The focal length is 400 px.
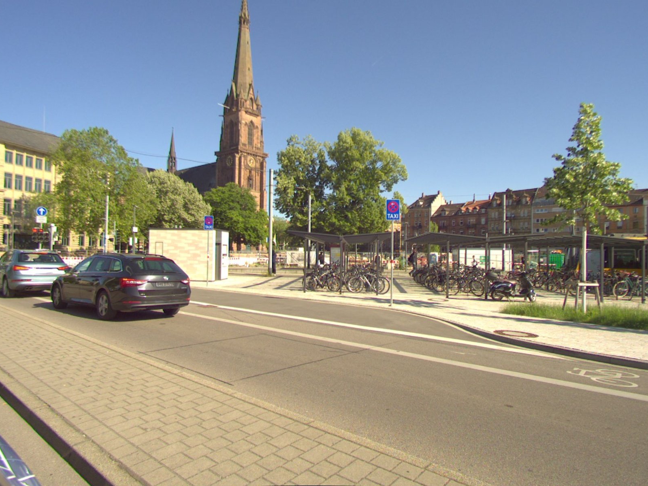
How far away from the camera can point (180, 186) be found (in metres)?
72.7

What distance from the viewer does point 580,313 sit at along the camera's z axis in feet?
35.6

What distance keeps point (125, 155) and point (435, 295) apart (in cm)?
6154

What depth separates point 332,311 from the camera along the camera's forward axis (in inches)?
445

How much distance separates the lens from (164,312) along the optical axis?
33.0 feet

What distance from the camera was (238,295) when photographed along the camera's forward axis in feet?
50.6

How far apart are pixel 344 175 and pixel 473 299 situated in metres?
44.6

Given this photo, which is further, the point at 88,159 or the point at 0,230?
the point at 0,230

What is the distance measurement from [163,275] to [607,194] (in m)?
11.7

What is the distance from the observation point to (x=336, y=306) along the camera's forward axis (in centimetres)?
1235

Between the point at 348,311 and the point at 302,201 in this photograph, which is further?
the point at 302,201

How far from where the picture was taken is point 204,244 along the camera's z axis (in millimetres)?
21947

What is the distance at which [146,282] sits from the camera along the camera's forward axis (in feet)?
28.2

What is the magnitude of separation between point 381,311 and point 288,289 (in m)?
7.97

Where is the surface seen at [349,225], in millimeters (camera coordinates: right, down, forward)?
(3765, -2544, 59726)

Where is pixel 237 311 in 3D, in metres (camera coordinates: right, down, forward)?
(-2.41, 1.85, 11.17)

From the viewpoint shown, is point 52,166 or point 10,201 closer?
point 52,166

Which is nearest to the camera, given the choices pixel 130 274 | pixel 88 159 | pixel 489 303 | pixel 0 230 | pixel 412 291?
pixel 130 274

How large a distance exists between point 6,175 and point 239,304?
76301 mm

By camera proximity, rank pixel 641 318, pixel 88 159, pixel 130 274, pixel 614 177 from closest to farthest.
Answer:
pixel 130 274
pixel 641 318
pixel 614 177
pixel 88 159

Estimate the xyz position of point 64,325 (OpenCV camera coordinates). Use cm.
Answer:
(-529, 163, 812)

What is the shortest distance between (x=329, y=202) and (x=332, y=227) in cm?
729

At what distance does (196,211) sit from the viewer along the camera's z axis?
2903 inches
